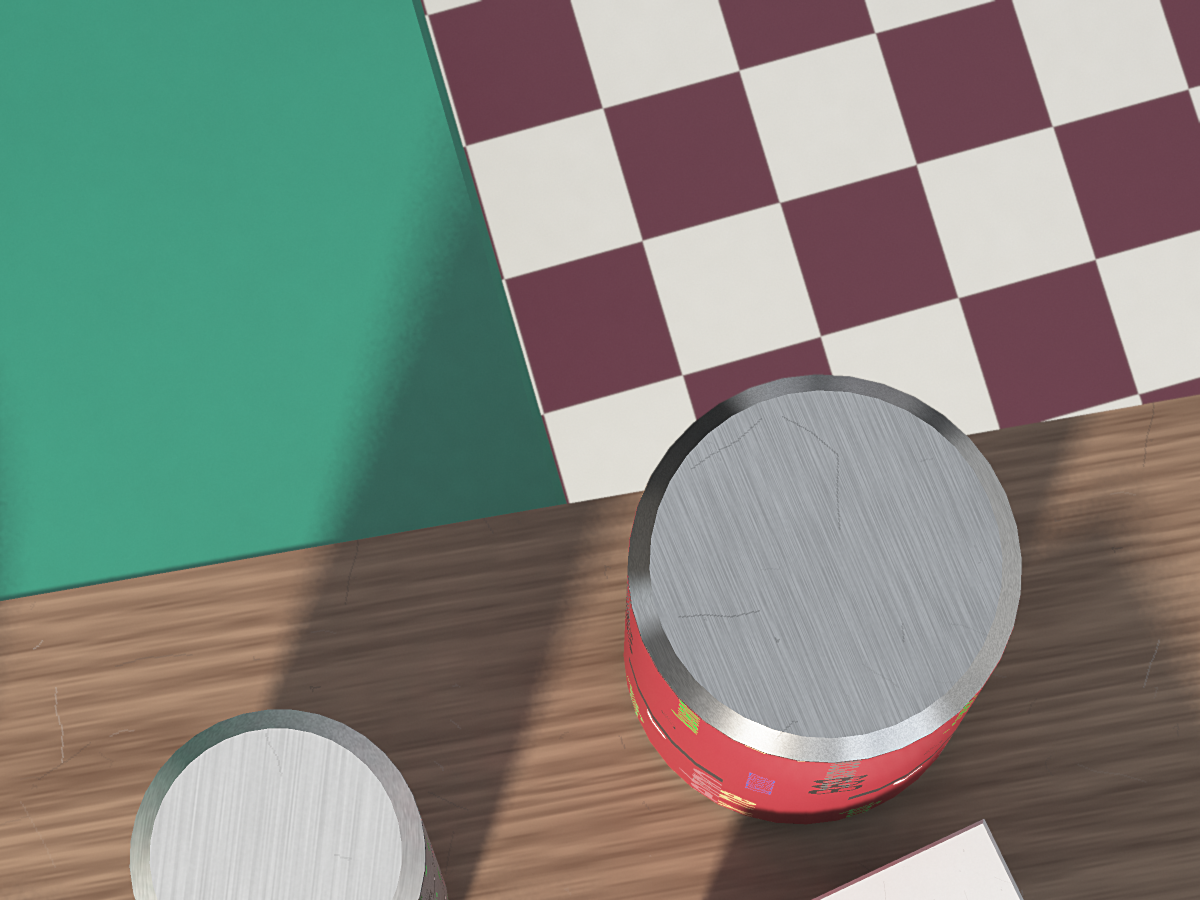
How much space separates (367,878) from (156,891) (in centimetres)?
3.8

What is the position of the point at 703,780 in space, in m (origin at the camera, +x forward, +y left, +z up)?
(0.840, -0.021, -0.068)

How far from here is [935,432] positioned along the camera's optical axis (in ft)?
2.524

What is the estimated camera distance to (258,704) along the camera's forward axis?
34.24 inches

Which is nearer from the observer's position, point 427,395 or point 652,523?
point 652,523

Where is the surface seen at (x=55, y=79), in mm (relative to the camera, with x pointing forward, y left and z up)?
(898, 119, 81)

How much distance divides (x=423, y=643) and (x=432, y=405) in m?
0.052

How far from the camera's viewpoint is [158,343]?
0.886 metres

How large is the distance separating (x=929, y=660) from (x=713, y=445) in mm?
57

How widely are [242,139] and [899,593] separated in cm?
21.1

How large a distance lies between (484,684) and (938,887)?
11.2cm

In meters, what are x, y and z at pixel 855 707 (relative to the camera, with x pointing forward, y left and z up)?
(0.759, -0.047, -0.048)

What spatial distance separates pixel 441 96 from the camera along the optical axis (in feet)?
2.946

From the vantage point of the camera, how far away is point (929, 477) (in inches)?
30.22

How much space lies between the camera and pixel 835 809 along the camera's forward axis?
2.751ft

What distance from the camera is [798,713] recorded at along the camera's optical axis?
29.86 inches

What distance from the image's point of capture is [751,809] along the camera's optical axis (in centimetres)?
84.7

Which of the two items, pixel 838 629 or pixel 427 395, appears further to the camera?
pixel 427 395

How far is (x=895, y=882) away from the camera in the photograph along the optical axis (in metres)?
0.821

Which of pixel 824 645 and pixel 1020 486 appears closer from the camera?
pixel 824 645

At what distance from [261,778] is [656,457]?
37.63 inches
